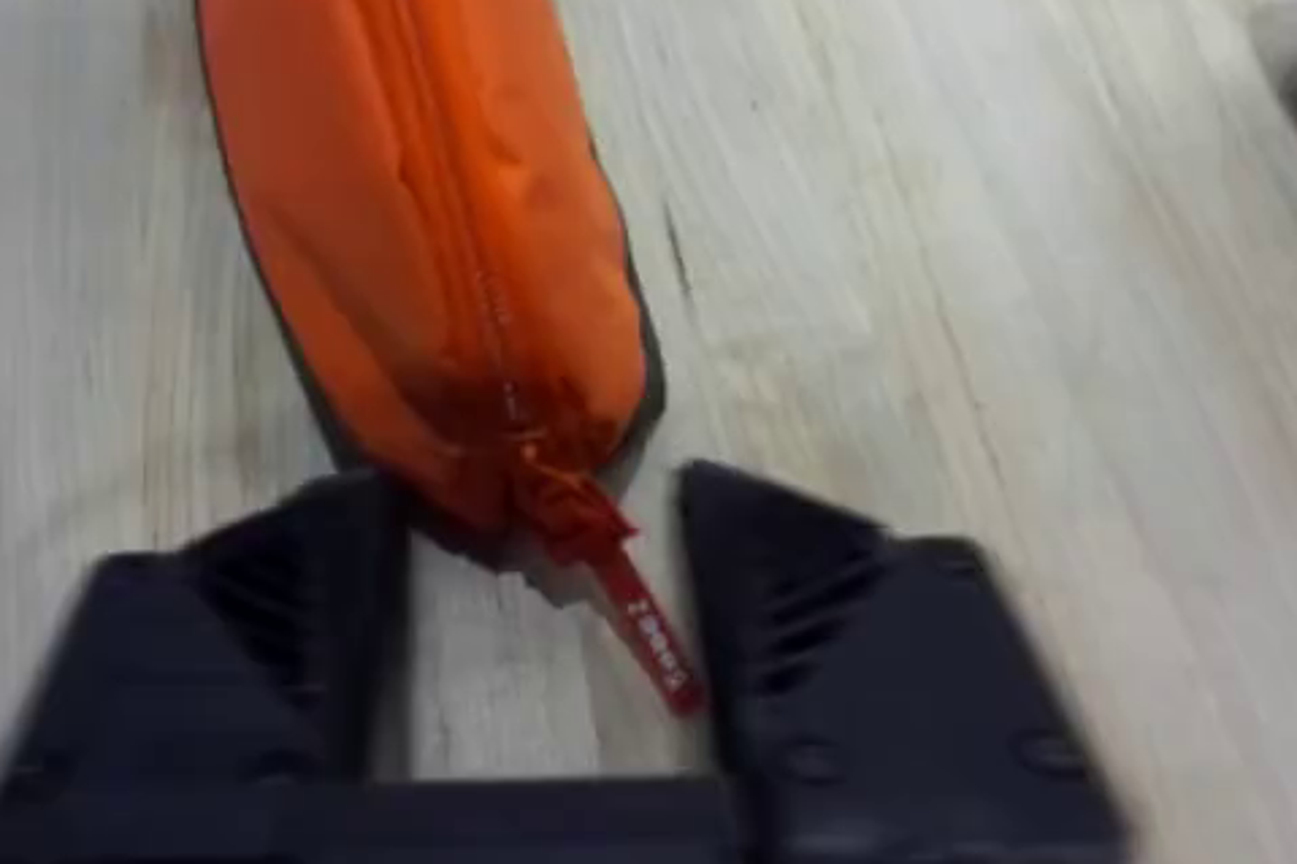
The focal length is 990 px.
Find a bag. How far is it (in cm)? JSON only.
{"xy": [431, 223], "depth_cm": 16.3}
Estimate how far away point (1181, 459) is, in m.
0.243
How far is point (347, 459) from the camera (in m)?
0.225
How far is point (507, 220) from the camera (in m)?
0.164
